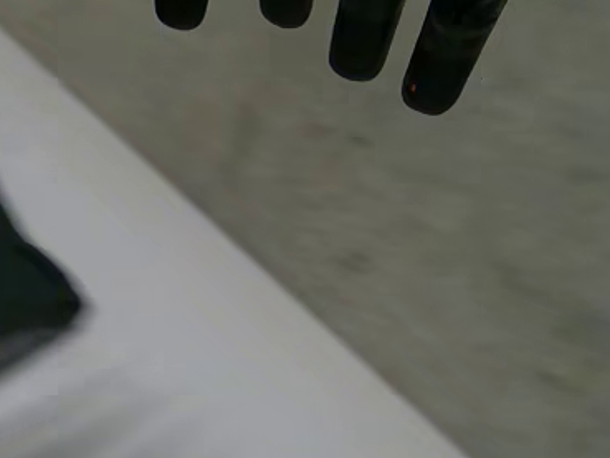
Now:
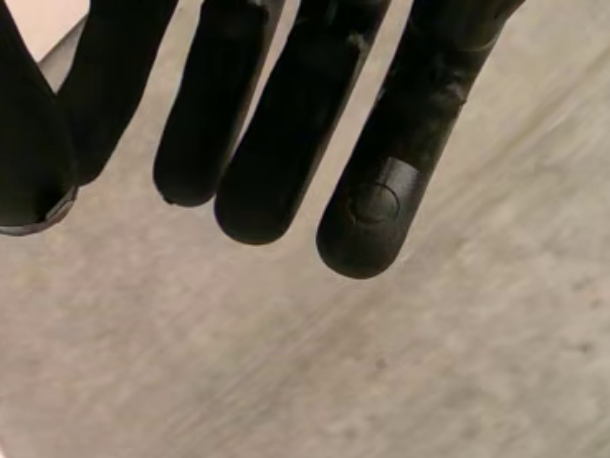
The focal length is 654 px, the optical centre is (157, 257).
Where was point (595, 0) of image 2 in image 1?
out of view
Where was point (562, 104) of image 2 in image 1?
out of view
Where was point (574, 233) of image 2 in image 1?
out of view
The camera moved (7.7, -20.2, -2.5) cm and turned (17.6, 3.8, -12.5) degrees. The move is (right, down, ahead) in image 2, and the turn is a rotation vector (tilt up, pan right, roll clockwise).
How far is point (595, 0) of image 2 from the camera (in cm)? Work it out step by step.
Same point in image 1: out of view, so can't triangulate
Depth: about 68.3 cm
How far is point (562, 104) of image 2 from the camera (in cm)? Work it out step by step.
Same point in image 1: out of view, so can't triangulate
Depth: about 66.9 cm
